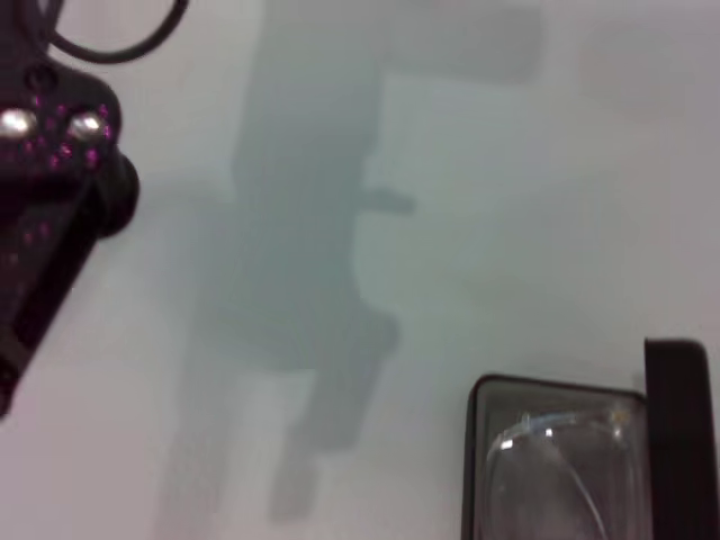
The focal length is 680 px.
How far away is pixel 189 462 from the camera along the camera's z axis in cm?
26.3

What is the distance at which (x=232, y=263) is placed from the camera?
29.3 centimetres

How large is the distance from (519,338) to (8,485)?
0.677 feet

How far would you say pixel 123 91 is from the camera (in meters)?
0.32

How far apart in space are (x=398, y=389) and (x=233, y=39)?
18.8 centimetres

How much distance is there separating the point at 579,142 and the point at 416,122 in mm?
77

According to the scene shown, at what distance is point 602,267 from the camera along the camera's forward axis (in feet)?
0.98

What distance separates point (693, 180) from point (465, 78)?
0.12 meters

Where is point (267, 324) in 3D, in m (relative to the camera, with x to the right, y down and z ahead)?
(-0.042, 0.022, 0.284)

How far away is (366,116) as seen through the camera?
32.2cm

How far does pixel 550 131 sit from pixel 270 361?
0.17 m

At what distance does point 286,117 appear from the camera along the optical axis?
0.32m

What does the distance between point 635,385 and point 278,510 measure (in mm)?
151

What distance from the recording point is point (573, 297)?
0.960 feet

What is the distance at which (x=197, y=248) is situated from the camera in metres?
0.29

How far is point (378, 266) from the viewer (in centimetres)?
29.5

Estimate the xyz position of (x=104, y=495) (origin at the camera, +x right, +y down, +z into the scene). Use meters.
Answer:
(-0.099, 0.083, 0.257)

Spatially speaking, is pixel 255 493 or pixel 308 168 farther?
pixel 308 168

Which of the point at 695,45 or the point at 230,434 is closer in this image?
the point at 230,434

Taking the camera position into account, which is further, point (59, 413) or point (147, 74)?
point (147, 74)

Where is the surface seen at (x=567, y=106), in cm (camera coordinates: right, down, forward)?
(9.5, -7.9, 32.7)
